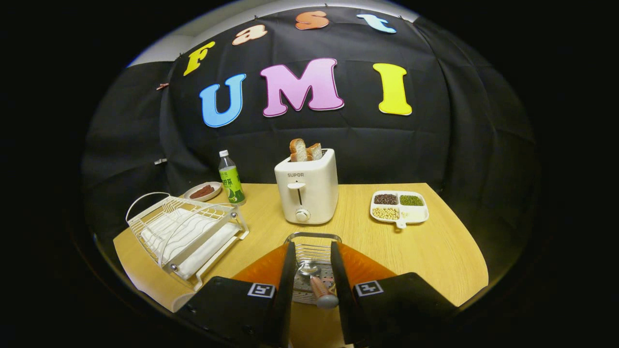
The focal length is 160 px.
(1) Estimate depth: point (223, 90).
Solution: 22.6 inches
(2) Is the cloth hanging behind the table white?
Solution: No, the cloth behind the table is black.
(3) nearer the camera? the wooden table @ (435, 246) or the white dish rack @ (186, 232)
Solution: the wooden table
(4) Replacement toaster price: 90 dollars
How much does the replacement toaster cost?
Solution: 90 dollars
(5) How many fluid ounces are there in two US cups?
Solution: Two US cups hold 16 US fluid ounces.
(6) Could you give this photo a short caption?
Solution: Toaster and food on a wooden table
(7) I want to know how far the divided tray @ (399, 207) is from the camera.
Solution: 14.4 inches
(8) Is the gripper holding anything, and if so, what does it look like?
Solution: It's unclear; a brown-handled item is between the fingers
